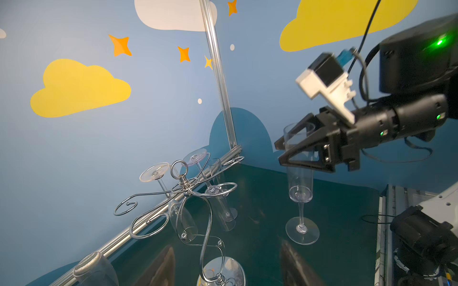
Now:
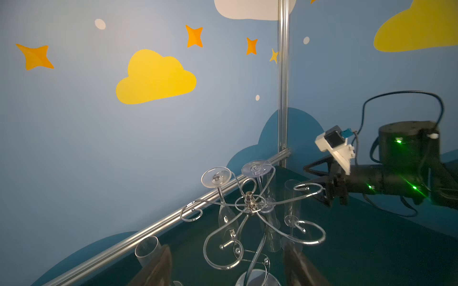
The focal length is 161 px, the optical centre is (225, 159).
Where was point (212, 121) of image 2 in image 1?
[156, 127]
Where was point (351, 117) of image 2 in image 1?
[278, 107]
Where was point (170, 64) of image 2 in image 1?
[97, 73]
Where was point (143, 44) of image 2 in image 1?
[59, 53]
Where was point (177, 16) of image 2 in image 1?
[97, 26]
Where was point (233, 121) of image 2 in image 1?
[179, 125]
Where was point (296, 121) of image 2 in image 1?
[240, 118]
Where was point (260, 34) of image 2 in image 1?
[191, 44]
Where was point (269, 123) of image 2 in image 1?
[216, 124]
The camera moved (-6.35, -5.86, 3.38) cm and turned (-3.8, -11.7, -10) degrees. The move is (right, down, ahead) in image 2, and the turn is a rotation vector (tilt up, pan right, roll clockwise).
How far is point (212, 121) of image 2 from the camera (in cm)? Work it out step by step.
Same point in image 1: (156, 127)
Lens distortion: small
Without the rotation = (156, 127) rotated by (3.8, 11.7, 10) degrees = (198, 110)
Shift in x = 198 - 212 = -14 px
Pixels from centre = 198 - 225 = -27 px
Depth = (focal length × move right - pixels from centre × move ahead) / shift = (161 × (-6.35) - (-27) × 3.38) / (-14) = (-1022.35 - (-91.26)) / (-14) = -931.09 / (-14) = 66.5 cm
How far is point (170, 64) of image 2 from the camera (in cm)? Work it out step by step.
Same point in image 1: (97, 73)
Lens distortion: small, but non-square pixels can throw off triangulation
Depth ≈ 50.6 cm
